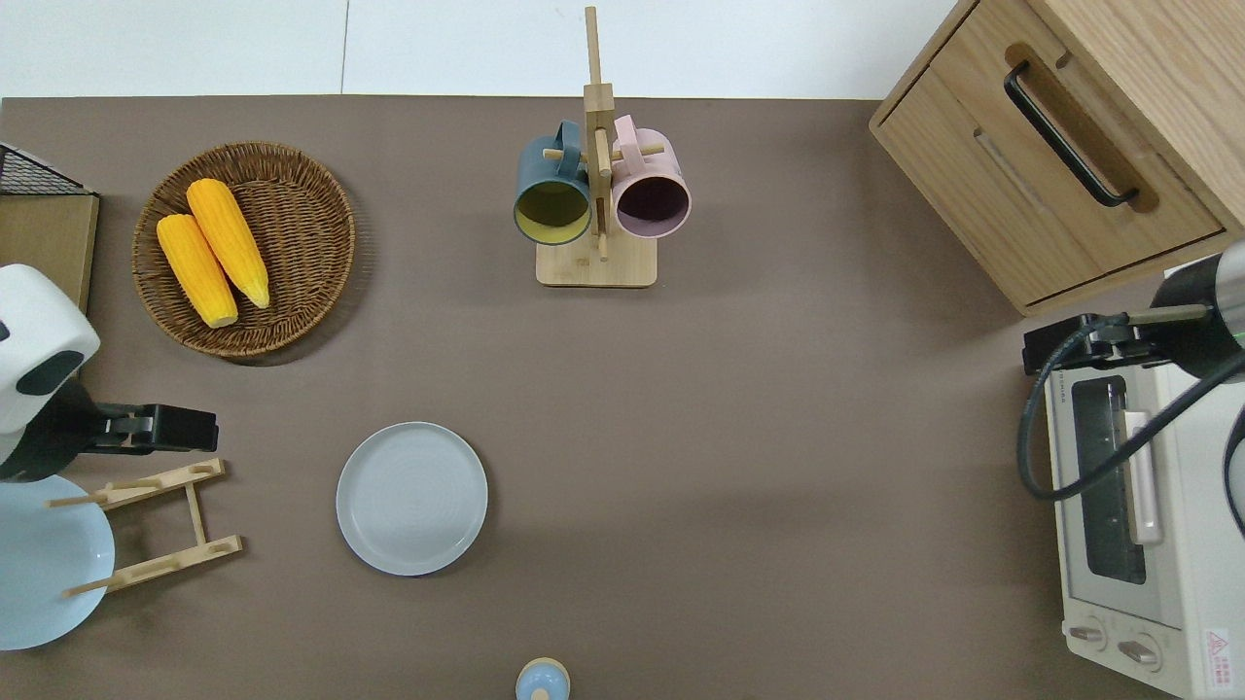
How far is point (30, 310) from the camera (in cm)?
36.4
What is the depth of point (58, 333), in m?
0.364
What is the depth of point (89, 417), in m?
0.427
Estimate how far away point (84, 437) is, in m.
0.424
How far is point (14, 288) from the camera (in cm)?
36.8
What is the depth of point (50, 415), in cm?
39.7
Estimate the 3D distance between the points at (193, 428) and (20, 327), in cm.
14.9
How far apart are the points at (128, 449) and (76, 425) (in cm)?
5.6
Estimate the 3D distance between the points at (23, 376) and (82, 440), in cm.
8.6
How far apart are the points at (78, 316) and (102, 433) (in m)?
0.104
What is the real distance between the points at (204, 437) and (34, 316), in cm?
15.2
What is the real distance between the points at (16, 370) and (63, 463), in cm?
9.4
